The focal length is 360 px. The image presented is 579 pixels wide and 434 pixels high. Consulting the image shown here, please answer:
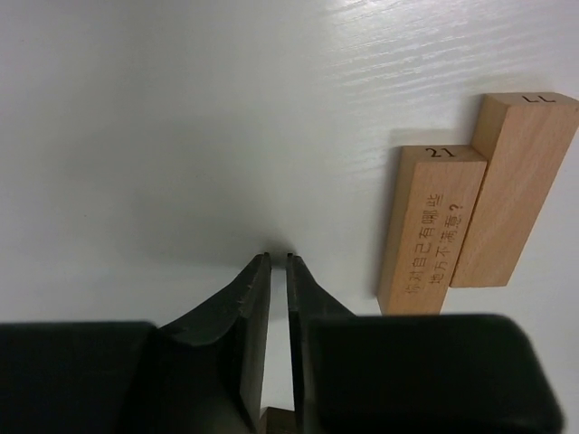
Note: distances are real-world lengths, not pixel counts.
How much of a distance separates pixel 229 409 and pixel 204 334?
0.016 m

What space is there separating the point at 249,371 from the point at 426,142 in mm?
94

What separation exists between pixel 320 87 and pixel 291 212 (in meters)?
0.047

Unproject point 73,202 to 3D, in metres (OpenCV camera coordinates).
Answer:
(-0.082, -0.006, 0.131)

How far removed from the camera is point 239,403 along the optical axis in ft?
0.251

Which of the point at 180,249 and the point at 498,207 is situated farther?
the point at 180,249

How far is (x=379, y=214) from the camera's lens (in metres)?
0.139

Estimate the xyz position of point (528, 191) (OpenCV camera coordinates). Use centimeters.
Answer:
(8.1, -0.9, 12.1)

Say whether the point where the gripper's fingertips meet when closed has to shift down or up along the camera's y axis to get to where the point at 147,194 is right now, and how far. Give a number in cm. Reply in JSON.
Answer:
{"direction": "up", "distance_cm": 2.7}

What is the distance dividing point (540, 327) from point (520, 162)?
0.114 meters

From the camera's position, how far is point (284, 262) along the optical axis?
5.94 inches

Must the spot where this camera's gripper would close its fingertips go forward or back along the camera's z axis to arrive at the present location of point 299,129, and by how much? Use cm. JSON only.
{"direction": "back", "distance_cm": 3.0}

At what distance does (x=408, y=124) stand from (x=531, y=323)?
0.133 m

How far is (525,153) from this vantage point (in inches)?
4.44

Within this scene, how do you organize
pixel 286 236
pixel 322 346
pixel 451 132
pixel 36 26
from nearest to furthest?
pixel 322 346 < pixel 36 26 < pixel 451 132 < pixel 286 236

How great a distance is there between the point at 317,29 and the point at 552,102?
74mm

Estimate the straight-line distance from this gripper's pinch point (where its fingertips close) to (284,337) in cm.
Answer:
5.1

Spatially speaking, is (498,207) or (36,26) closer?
(36,26)

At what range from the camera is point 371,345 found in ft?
0.107

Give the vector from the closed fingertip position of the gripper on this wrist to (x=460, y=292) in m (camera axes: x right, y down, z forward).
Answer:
(0.085, 0.017, 0.015)

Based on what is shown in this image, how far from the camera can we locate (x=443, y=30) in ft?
0.342

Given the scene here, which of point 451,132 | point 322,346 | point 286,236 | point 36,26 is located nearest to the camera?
point 322,346

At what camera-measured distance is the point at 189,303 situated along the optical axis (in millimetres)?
162

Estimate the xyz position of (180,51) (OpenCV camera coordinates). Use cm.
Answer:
(-3.3, -5.0, 10.5)

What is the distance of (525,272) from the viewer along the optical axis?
15.9cm

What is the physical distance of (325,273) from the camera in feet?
0.508

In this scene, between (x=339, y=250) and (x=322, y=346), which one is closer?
(x=322, y=346)
